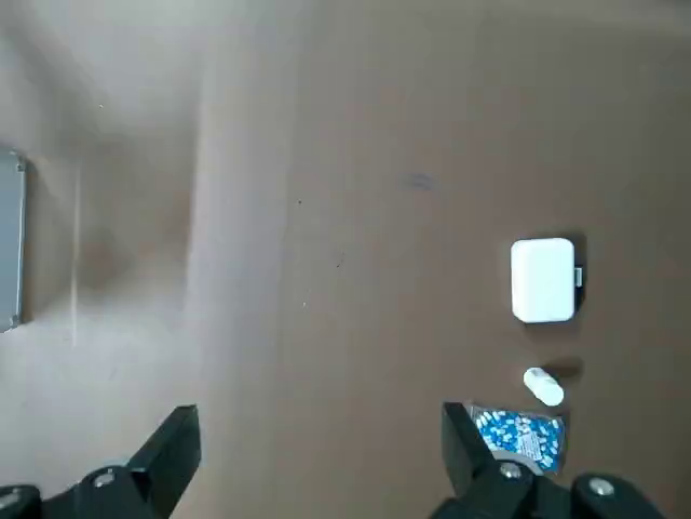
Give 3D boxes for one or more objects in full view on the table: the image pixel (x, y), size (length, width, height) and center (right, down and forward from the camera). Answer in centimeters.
white power adapter: [545, 277]; [10.8, 9.8, 3.9]; [26.9, 2.5, 55.0] cm
white cylinder: [542, 385]; [3.0, 3.0, 5.8]; [26.3, 16.8, 55.7] cm

